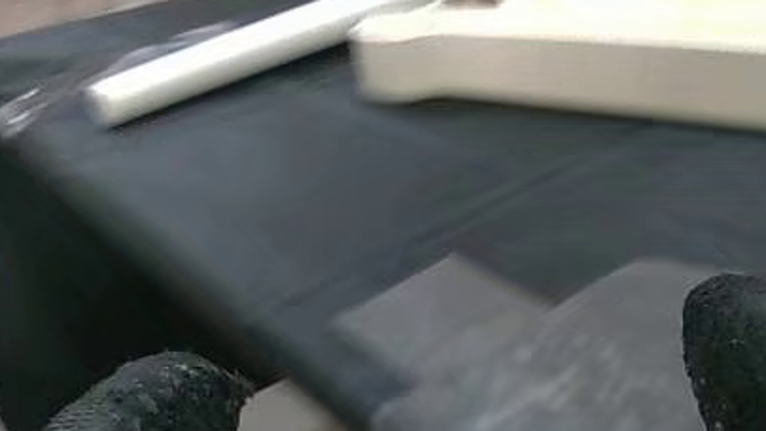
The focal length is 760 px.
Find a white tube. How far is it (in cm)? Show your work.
Position in the image: (294, 33)
Endpoints: (310, 4), (326, 48)
Span in pixels = sqrt((326 - 310)^2 + (48 - 4)^2) = 47 px
Actual span: about 3.0 cm
Distance = focal length * actual span / span in pixels = 760 * 3.0 / 47 = 48.5 cm
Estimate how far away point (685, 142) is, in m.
0.347
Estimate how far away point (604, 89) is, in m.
0.384
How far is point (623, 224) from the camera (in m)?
0.290
